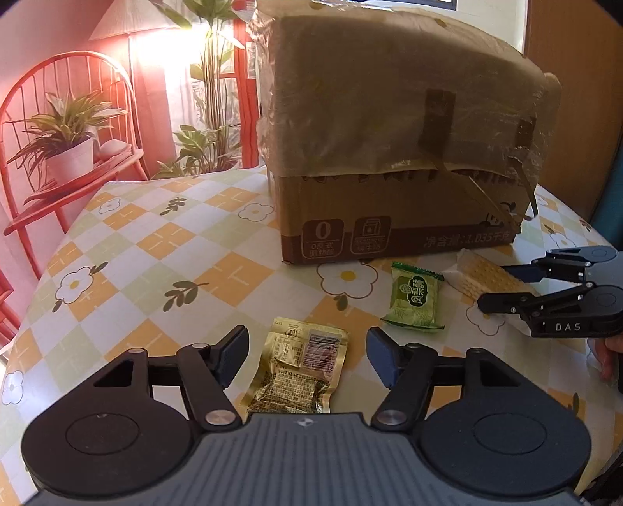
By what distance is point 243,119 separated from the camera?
0.990 metres

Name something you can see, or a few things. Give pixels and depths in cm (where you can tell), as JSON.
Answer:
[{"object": "checked tablecloth", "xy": [163, 256], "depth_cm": 28.7}, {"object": "green wrapped cake", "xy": [414, 299], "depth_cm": 22.4}, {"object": "cardboard box", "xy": [393, 164], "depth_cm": 20.8}, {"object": "gold foil packet", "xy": [300, 368], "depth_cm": 19.3}, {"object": "potted plant", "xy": [65, 152]}]

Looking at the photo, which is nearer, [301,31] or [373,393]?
[301,31]

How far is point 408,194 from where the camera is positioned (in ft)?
0.773

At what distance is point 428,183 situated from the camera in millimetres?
230

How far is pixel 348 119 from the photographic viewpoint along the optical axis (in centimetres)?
18.5

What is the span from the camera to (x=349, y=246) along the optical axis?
0.265 metres

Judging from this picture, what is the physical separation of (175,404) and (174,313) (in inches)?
3.49

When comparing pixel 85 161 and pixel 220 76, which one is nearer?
pixel 85 161

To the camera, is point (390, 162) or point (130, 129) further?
point (130, 129)

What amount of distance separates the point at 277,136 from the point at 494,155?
0.197 meters

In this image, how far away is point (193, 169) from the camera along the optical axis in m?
0.905

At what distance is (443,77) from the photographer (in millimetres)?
165

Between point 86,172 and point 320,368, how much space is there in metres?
0.765

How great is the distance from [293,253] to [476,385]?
0.209 meters

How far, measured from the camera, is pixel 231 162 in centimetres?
104.4

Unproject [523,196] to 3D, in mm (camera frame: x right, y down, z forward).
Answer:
(248, -77, 258)

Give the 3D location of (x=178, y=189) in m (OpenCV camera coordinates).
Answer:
(-0.197, -0.114, 0.404)
